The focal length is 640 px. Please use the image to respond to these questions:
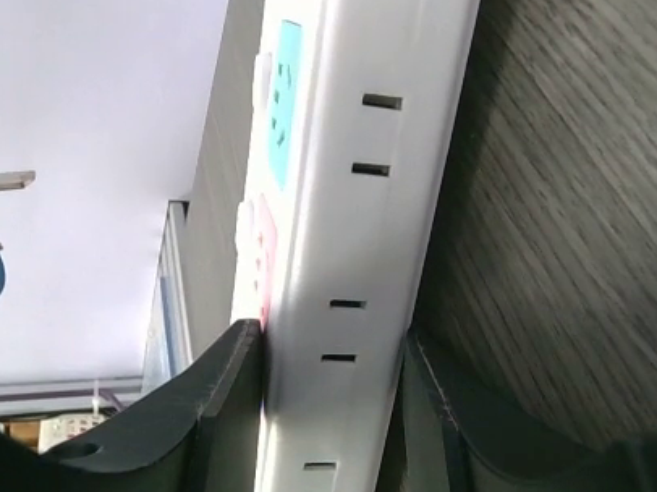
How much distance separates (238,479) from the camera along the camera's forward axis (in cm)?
10.3

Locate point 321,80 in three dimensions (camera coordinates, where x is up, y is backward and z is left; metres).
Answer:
(0.029, -0.113, 0.001)

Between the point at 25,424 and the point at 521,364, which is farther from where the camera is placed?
the point at 25,424

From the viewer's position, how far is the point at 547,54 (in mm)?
108

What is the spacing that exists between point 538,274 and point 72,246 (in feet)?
1.673

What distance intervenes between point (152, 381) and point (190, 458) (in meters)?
0.568

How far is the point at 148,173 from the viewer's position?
0.508 metres

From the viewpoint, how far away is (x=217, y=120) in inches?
14.93

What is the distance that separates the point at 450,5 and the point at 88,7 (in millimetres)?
343

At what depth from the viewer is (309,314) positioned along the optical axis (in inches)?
5.05

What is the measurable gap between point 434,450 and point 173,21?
1.247 feet

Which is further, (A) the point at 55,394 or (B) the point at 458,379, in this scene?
(A) the point at 55,394

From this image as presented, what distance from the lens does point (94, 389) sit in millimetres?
710

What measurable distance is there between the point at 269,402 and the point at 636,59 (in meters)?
0.096

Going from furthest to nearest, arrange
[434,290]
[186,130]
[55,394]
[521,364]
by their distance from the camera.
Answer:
1. [55,394]
2. [186,130]
3. [434,290]
4. [521,364]

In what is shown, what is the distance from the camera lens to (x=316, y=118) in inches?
4.53

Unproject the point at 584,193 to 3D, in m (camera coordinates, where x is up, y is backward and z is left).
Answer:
(0.008, -0.100, -0.041)

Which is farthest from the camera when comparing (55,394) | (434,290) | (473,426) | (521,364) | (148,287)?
(55,394)

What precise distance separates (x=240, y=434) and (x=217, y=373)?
0.011m

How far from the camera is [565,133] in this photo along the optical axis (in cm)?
10.4

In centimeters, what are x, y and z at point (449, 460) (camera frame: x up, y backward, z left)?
(-2.7, -7.9, -1.5)

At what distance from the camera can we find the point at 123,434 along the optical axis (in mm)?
78

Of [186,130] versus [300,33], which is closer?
[300,33]
